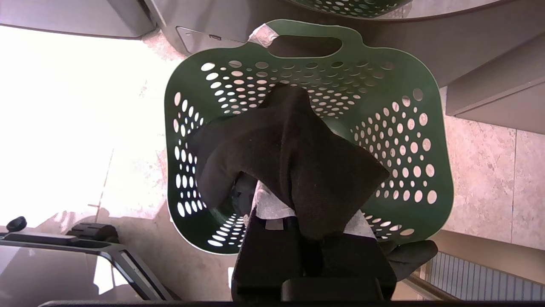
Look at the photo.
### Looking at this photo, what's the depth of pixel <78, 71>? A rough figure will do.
655 mm

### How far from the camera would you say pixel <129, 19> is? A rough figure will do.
591 mm

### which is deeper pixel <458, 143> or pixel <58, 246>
pixel <458, 143>

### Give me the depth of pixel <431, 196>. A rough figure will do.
403 mm

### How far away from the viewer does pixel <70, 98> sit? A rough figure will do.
646 mm

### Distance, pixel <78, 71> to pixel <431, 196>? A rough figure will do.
781 mm

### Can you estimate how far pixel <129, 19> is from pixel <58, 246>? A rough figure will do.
463 mm

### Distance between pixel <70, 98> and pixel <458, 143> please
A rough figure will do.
956 mm

